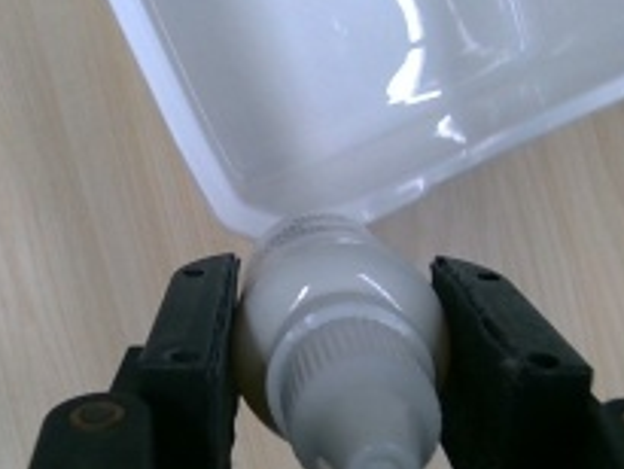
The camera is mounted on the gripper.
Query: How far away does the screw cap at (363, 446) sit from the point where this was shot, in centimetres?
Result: around 7.0 centimeters
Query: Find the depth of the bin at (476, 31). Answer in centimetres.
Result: around 30.7 centimeters
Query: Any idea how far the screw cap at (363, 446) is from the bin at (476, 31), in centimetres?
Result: around 27.2 centimeters
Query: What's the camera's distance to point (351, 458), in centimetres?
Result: around 7.0 centimeters
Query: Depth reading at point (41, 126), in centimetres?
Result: around 27.5 centimeters
